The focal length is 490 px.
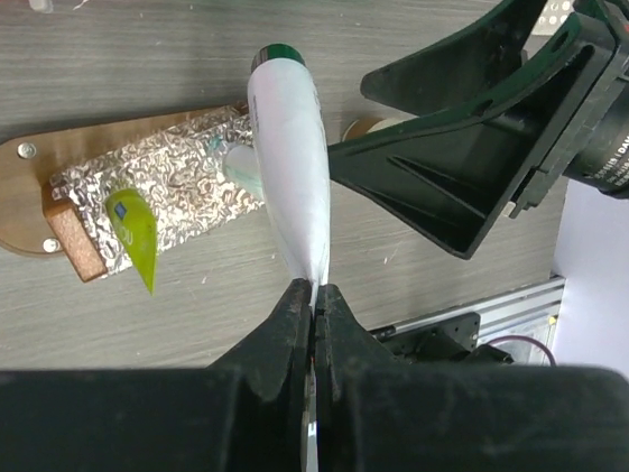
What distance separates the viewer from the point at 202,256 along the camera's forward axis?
49.7cm

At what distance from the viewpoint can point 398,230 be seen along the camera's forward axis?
618 millimetres

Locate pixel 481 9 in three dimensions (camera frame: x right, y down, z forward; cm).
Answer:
(20.0, -27.1, 57.2)

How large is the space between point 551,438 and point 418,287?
0.65 m

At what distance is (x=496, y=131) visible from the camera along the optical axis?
18.4 centimetres

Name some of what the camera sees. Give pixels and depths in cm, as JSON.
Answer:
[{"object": "yellow-green tube", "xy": [133, 229], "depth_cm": 30.4}, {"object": "wooden tray", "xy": [0, 183], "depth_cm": 36.7}]

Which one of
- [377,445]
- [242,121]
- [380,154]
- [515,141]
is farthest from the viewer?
[242,121]

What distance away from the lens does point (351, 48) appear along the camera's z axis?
505 millimetres

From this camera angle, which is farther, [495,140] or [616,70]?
[495,140]

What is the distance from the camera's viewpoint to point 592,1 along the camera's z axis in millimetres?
183

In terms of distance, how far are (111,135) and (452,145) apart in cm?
30.1

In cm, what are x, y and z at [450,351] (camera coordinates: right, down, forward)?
(18.8, 16.0, 67.0)

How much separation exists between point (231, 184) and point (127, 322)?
0.20 m

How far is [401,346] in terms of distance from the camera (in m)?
0.67

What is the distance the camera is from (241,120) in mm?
375

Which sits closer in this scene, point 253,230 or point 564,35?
point 564,35

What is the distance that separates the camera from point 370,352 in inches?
3.43

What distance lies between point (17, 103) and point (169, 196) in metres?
0.15
